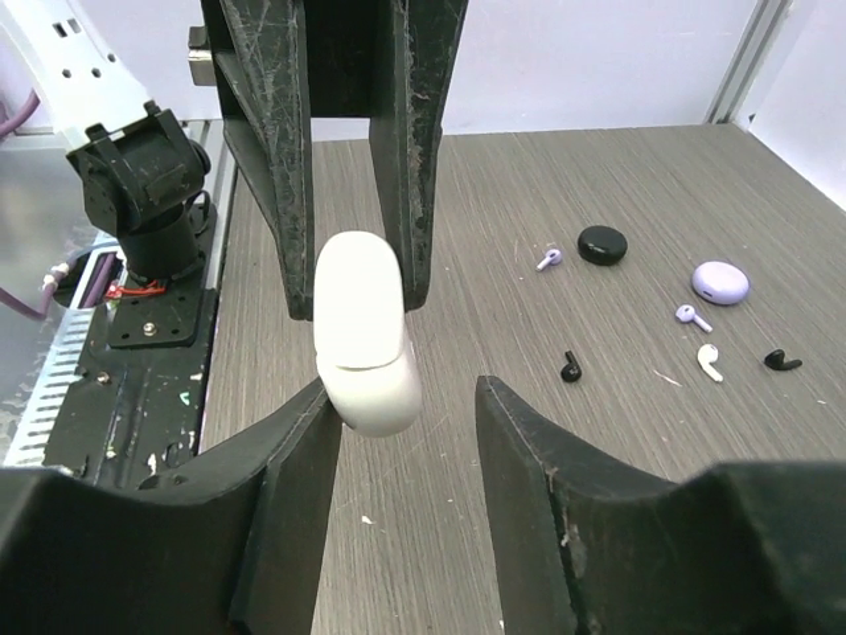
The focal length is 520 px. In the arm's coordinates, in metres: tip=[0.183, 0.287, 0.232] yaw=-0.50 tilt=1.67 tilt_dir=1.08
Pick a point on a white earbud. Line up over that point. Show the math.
White earbud: pixel (706, 356)
Spot straight below the gripper: (408, 385)
Gap right in the picture ≈ 0.263 m
Gap up in the picture ≈ 0.198 m
Picture right, in the arm's axes = (cos(yaw), sin(yaw)) = (cos(-0.50), sin(-0.50)) = (0.878, -0.479)
Picture up, in the arm's axes = (-sin(yaw), cos(yaw)) = (0.479, 0.878)
Move = gap right · picture right + gap up · picture up = 0.263 · (0.878, -0.479) + 0.198 · (0.479, 0.878) = (0.326, 0.048) m
New position = tip + move = (0.183, 0.287) + (0.326, 0.048) = (0.509, 0.335) m
Length of the move = √(0.326² + 0.048²) = 0.330 m
Lined up to begin with (within 0.02 m)? 0.330 ≥ 0.02, so no
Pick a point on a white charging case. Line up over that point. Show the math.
White charging case: pixel (368, 373)
Spot straight below the gripper: (408, 385)
Gap right in the picture ≈ -0.009 m
Gap up in the picture ≈ -0.022 m, after correcting for the viewing angle (in raw pixels, the point is above the landing spot)
Picture right, in the arm's axes = (cos(yaw), sin(yaw)) = (cos(-0.50), sin(-0.50)) = (0.878, -0.479)
Picture up, in the arm's axes = (-sin(yaw), cos(yaw)) = (0.479, 0.878)
Move = gap right · picture right + gap up · picture up = -0.009 · (0.878, -0.479) + (-0.022) · (0.479, 0.878) = (-0.018, -0.015) m
New position = tip + move = (0.183, 0.287) + (-0.018, -0.015) = (0.165, 0.272) m
Length of the move = √((-0.018)² + (-0.015)²) = 0.023 m
Lined up to begin with (within 0.02 m)? 0.023 ≥ 0.02, so no
